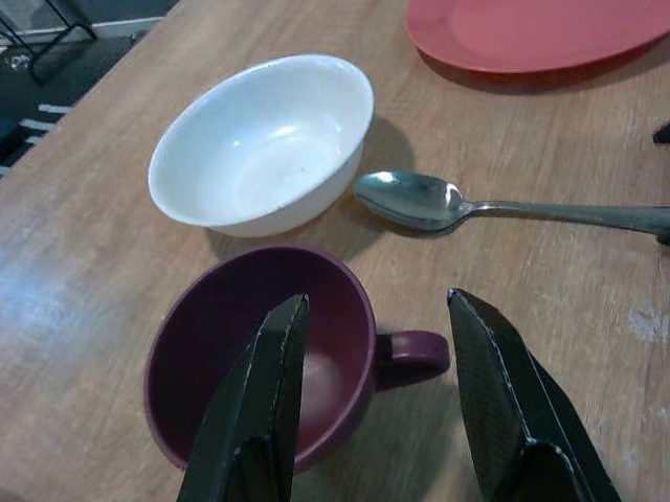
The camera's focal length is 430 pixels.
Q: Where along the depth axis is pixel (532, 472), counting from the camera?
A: 67 mm.
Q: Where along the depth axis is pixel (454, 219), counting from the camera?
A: 239 mm.
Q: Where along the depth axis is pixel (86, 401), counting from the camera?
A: 245 mm.
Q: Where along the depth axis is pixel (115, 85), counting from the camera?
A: 496 mm.
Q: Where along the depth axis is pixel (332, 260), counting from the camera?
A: 177 mm.
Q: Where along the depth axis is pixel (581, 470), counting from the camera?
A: 60 mm.
